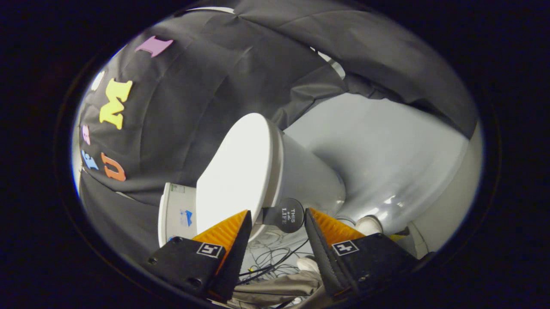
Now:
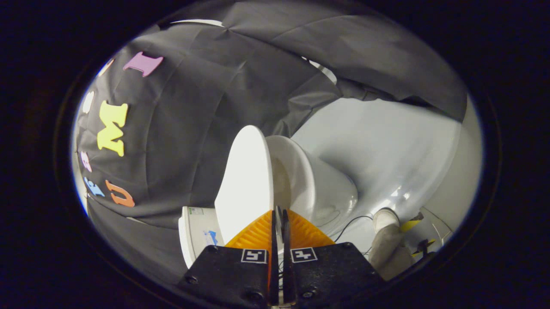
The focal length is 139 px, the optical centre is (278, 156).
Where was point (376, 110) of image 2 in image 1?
[381, 110]
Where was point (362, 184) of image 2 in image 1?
[353, 187]
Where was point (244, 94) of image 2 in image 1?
[247, 78]
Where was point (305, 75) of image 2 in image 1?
[311, 65]
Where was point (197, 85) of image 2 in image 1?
[201, 66]
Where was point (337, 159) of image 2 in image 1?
[331, 155]
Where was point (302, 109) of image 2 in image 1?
[304, 99]
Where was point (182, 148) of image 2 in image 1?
[178, 127]
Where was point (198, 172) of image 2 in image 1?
[191, 152]
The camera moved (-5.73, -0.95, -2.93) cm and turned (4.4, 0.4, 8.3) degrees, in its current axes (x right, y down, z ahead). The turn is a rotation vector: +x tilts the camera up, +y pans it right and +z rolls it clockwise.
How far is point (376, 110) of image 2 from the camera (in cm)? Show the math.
In image 1: (381, 110)
Lens distortion: too large to triangulate
Estimated depth ≈ 54.8 cm
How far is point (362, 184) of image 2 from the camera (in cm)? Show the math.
In image 1: (353, 187)
Lens distortion: too large to triangulate
Estimated depth ≈ 53.8 cm
